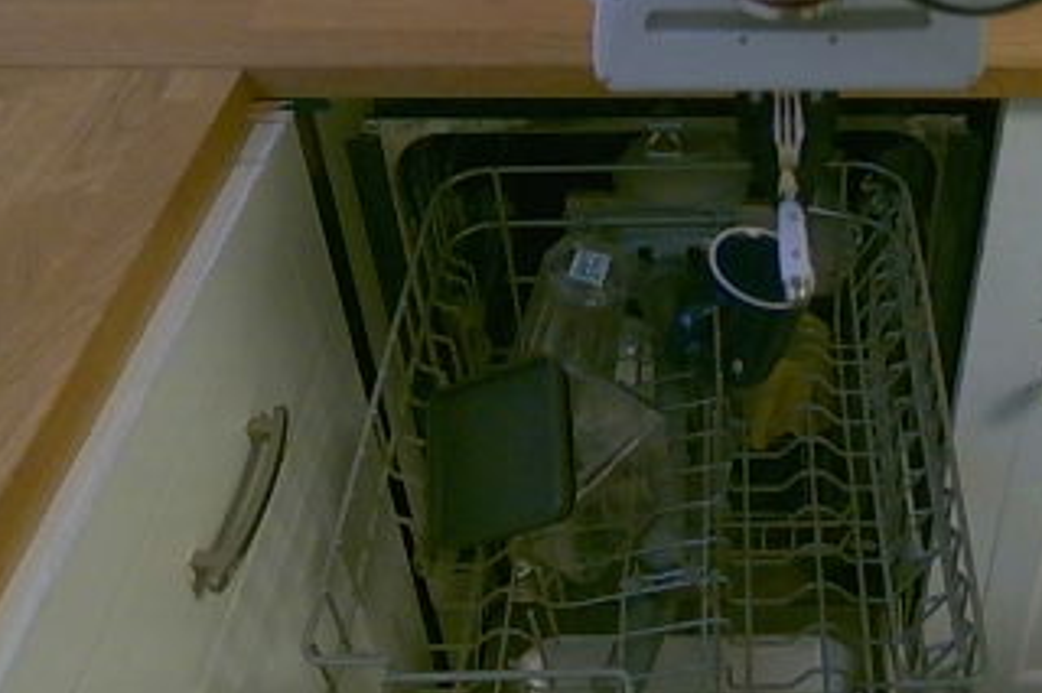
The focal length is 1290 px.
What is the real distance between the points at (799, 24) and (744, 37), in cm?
2.9
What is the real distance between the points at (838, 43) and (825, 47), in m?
0.007
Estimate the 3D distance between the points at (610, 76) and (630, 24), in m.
0.036
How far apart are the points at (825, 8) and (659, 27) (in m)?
0.084
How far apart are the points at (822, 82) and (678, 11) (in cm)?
8.5
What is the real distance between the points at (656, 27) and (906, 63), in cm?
12.9
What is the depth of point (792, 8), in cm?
62.1
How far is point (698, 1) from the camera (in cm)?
63.6
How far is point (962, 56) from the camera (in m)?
0.651
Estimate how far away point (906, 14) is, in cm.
64.0
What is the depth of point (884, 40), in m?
0.649
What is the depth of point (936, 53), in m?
0.653
